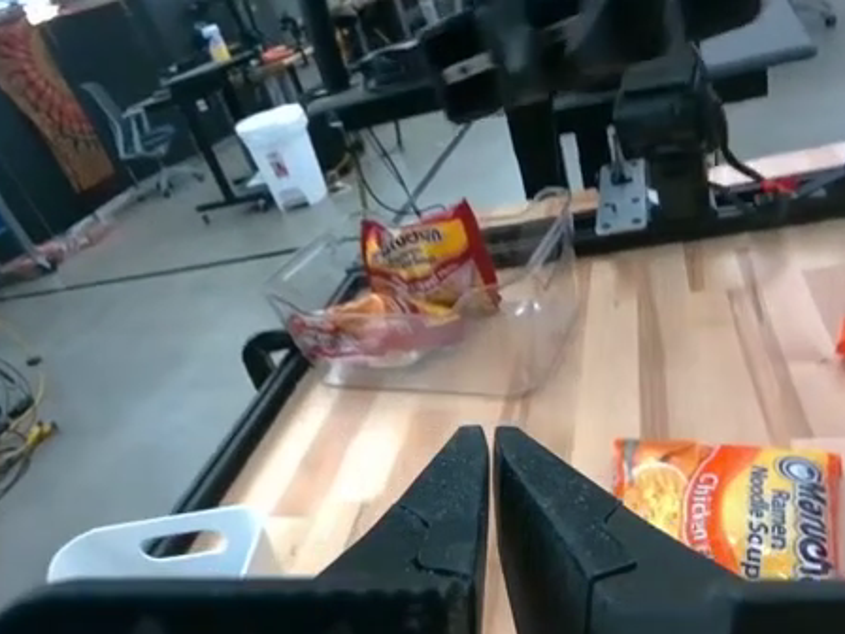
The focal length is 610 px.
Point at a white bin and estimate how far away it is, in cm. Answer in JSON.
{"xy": [274, 134], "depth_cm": 399.3}
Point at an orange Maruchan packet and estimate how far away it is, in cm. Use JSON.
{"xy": [430, 266], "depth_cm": 54.1}
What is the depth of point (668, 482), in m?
0.334
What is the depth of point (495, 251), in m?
0.670
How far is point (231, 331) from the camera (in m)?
2.960
